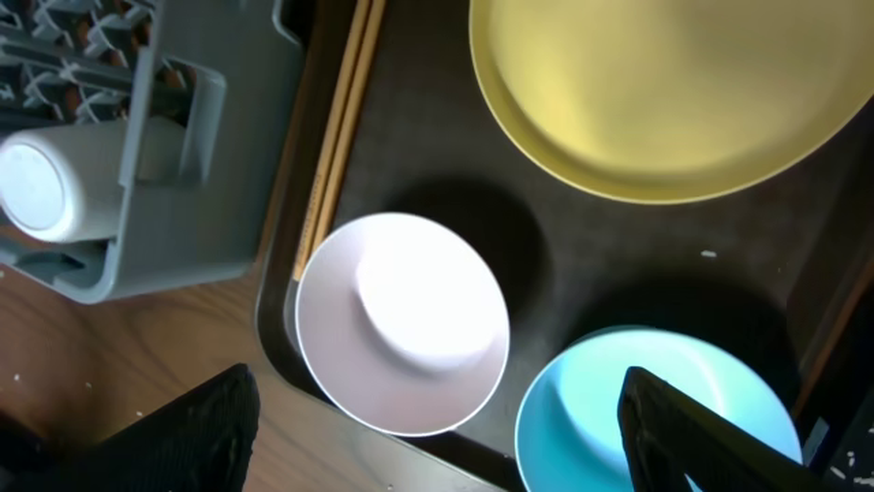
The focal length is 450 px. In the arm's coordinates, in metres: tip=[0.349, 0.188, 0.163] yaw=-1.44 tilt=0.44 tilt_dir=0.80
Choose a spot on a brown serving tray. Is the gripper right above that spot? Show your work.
Brown serving tray: pixel (602, 264)
Spot straight below the gripper: (515, 279)
Error right in the picture ≈ 0.047 m
Error up in the picture ≈ 0.012 m
Picture right, in the arm's axes = (cos(yaw), sin(yaw)) = (cos(-1.44), sin(-1.44)) = (0.130, -0.991)
Picture up, in the arm's axes = (-sin(yaw), cos(yaw)) = (0.991, 0.130)
Move = error right * picture right + error up * picture up = 0.047 * (0.130, -0.991) + 0.012 * (0.991, 0.130) = (0.018, -0.045) m
New position = tip + move = (0.349, 0.188) + (0.018, -0.045) = (0.367, 0.143) m
Length of the move = sqrt(0.018^2 + (-0.045)^2) = 0.048 m
Lined up (within 0.02 m)? 0.048 >= 0.02, so no
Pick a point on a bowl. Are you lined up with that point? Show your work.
Bowl: pixel (568, 436)
Spot straight below the gripper: (515, 279)
Error right in the picture ≈ 0.033 m
Error up in the picture ≈ -0.087 m
Picture right, in the arm's axes = (cos(yaw), sin(yaw)) = (cos(-1.44), sin(-1.44)) = (0.130, -0.991)
Picture up, in the arm's axes = (-sin(yaw), cos(yaw)) = (0.991, 0.130)
Move = error right * picture right + error up * picture up = 0.033 * (0.130, -0.991) + (-0.087) * (0.991, 0.130) = (-0.082, -0.044) m
New position = tip + move = (0.349, 0.188) + (-0.082, -0.044) = (0.267, 0.144) m
Length of the move = sqrt((-0.082)^2 + (-0.044)^2) = 0.093 m
Lined up (within 0.02 m)? 0.093 >= 0.02, so no
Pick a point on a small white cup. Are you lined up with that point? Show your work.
Small white cup: pixel (62, 192)
Spot straight below the gripper: (515, 279)
Error right in the picture ≈ -0.212 m
Error up in the picture ≈ 0.048 m
Picture right, in the arm's axes = (cos(yaw), sin(yaw)) = (cos(-1.44), sin(-1.44)) = (0.130, -0.991)
Picture up, in the arm's axes = (-sin(yaw), cos(yaw)) = (0.991, 0.130)
Move = error right * picture right + error up * picture up = -0.212 * (0.130, -0.991) + 0.048 * (0.991, 0.130) = (0.020, 0.216) m
New position = tip + move = (0.349, 0.188) + (0.020, 0.216) = (0.369, 0.404) m
Length of the move = sqrt(0.020^2 + 0.216^2) = 0.217 m
Lined up (within 0.02 m)? 0.217 >= 0.02, so no
